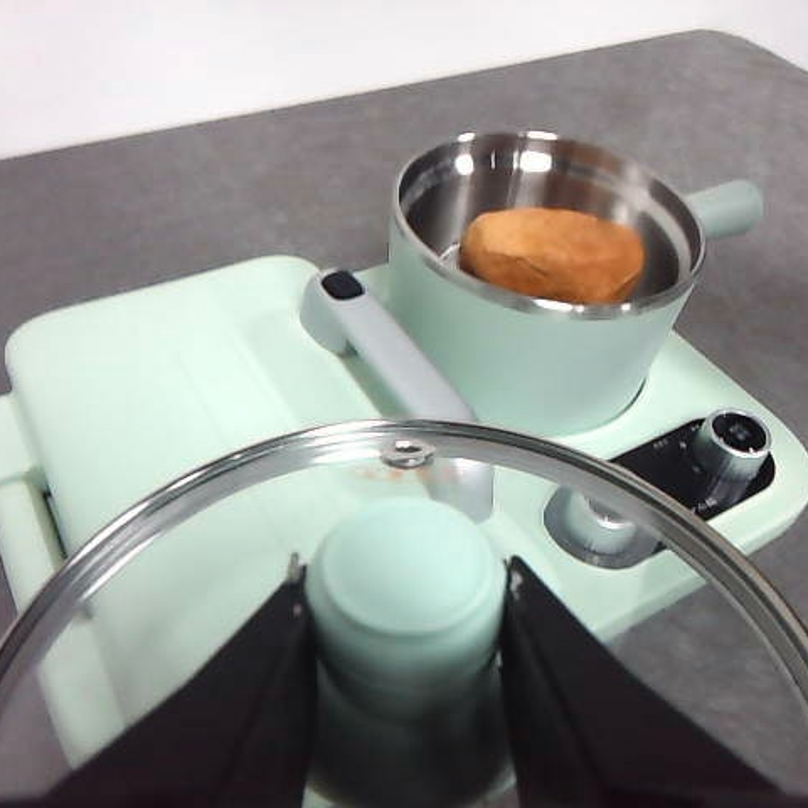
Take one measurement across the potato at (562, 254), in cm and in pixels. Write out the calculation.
Physical size ≈ 9.2 cm
Edges: (460, 242), (644, 265)
Size in the image = √((644 − 460)² + (265 − 242)²) = 185 px
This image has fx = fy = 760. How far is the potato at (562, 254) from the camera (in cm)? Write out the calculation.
Depth = focal length × physical size / size in the image = 760 × 9.2 / 185 = 37.8 cm
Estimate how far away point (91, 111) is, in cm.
64.0
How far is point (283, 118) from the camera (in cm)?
71.0
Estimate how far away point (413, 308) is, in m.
0.375
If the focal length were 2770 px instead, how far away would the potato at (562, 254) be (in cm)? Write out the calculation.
Depth = focal length × physical size / size in the image = 2770 × 9.2 / 185 = 137.8 cm
